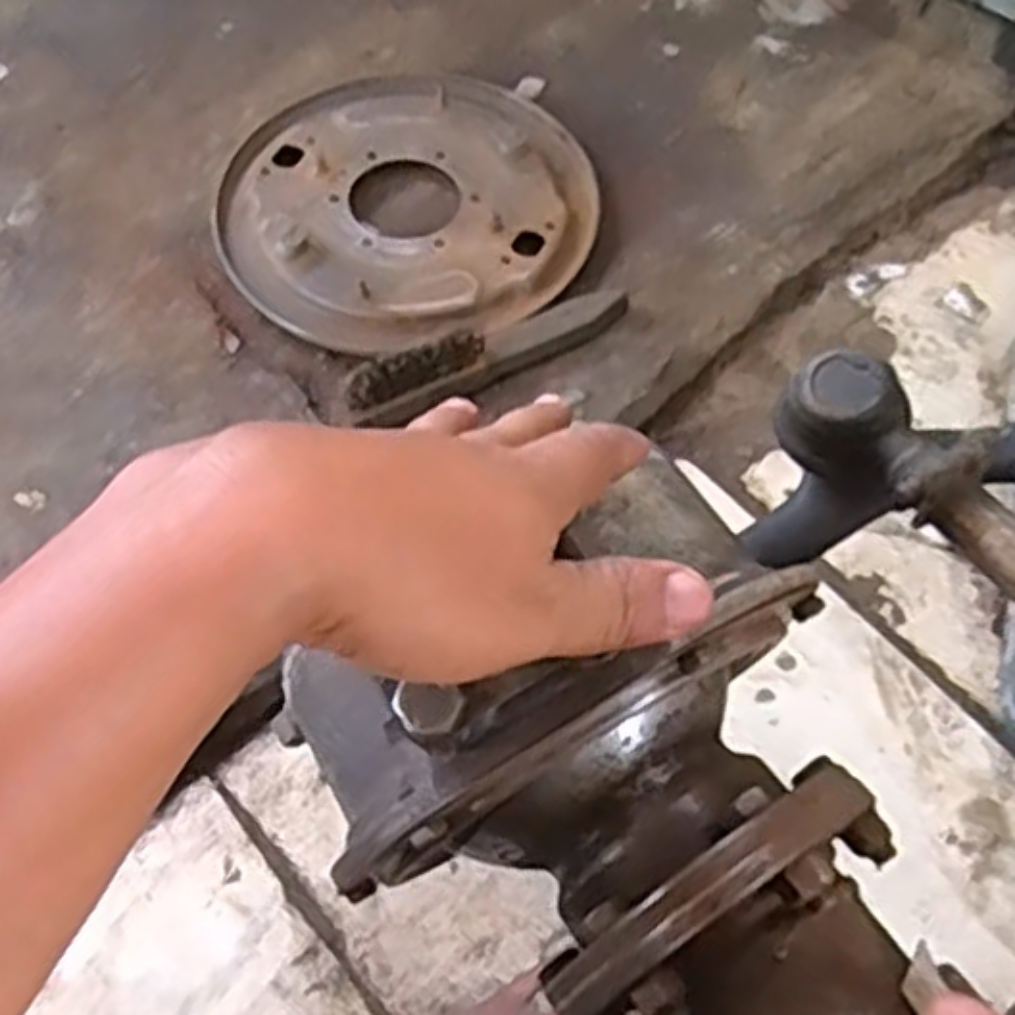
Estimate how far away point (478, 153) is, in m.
0.924
